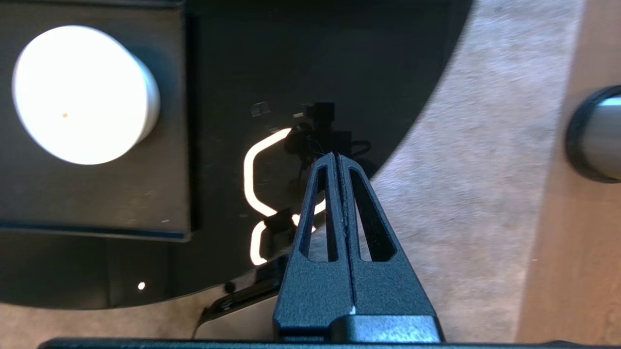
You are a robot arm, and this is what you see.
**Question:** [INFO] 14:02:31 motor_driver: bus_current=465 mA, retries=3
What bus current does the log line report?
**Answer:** 465 mA

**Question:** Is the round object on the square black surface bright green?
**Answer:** No, it's white.

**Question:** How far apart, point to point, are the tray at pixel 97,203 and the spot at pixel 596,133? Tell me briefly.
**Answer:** Roughly 95.3 centimeters in a straight line.

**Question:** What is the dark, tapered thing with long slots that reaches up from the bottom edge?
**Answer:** It is the gripper's fingers, pointing into the scene.

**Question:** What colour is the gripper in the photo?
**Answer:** The gripper is black.

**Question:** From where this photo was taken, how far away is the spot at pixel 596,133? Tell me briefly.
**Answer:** Looks like 69.1 centimeters.

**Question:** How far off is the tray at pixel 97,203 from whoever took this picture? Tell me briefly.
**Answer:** Somewhere near 34.7 centimeters.

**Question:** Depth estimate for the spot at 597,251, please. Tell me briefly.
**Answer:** 79.9 centimeters, roughly.

